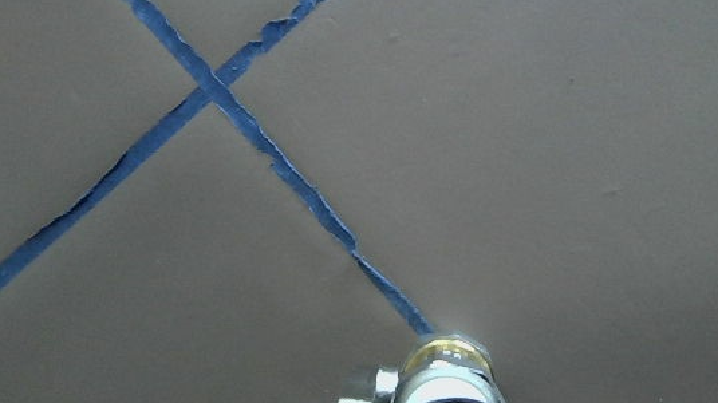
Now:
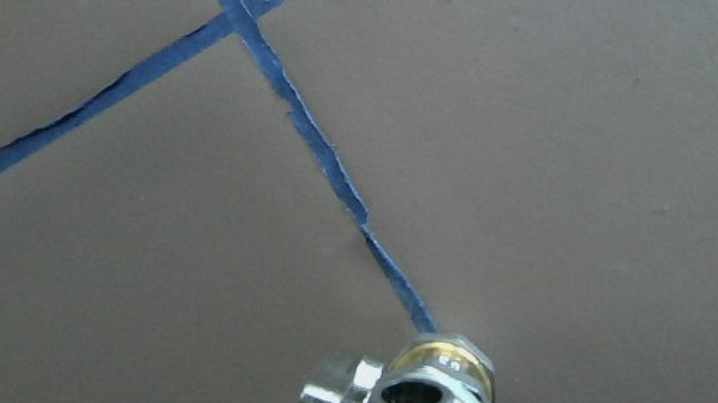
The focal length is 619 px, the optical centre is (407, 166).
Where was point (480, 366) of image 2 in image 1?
[477, 352]
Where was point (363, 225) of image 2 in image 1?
[353, 251]
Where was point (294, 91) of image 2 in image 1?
[272, 145]
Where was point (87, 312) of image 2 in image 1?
[130, 368]
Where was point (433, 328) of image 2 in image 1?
[430, 329]
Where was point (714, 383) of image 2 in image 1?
[682, 334]
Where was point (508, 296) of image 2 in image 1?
[490, 290]
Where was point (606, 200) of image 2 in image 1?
[561, 191]
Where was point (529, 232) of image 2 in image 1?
[499, 231]
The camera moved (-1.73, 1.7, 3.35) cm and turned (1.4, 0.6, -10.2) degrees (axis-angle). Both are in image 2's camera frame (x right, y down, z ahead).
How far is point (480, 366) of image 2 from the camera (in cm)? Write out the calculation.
In image 1: (477, 352)
Lens distortion: small
Without the rotation = (477, 352) rotated by (-1.4, -0.6, 10.2) degrees = (435, 377)
Shift in x = 435 - 480 = -45 px
Pixels from centre = 435 - 407 = 28 px
Depth = (focal length × move right - pixels from centre × move ahead) / shift = (619 × (-1.73) - 28 × 3.35) / (-45) = (-1070.87 - 93.8) / (-45) = -1164.67 / (-45) = 25.9 cm
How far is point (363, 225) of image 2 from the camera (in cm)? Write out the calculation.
In image 1: (353, 251)
Lens distortion: small
Without the rotation = (353, 251) rotated by (-1.4, -0.6, 10.2) degrees = (331, 255)
Shift in x = 331 - 363 = -32 px
Pixels from centre = 331 - 407 = -76 px
Depth = (focal length × move right - pixels from centre × move ahead) / shift = (619 × (-1.73) - (-76) × 3.35) / (-32) = (-1070.87 - (-254.6)) / (-32) = -816.27 / (-32) = 25.5 cm
